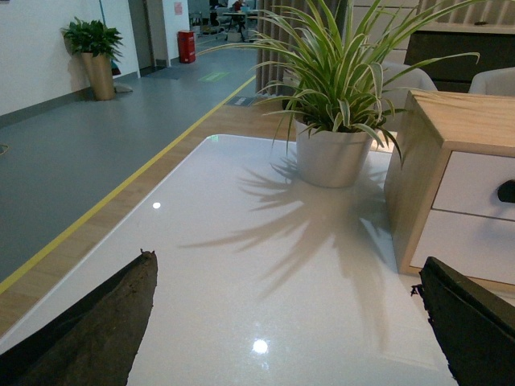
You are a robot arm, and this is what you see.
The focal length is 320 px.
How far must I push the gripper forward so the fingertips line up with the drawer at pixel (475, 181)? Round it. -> 0.25 metres.
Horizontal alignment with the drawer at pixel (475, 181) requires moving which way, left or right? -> Right.
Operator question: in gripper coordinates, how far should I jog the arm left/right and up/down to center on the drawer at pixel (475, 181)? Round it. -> Right 0.25 metres, then down 0.10 metres.
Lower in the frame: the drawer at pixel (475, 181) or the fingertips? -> The fingertips.
